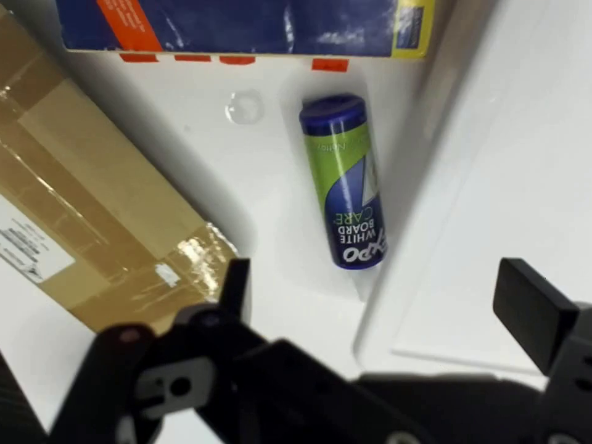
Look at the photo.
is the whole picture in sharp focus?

no, it's a bit soft overall, and the dark gripper parts up close are blurry.

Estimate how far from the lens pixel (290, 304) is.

Pixel (290, 304) sits about 472 mm away.

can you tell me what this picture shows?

a gripper's view of a blue and green expo white board care bottle lying on a white surface, with a taped cardboard box on the left and a blue and orange item at the top.

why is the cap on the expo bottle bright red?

it isn't red, the cap is dark blue.

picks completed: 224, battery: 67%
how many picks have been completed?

224 picks

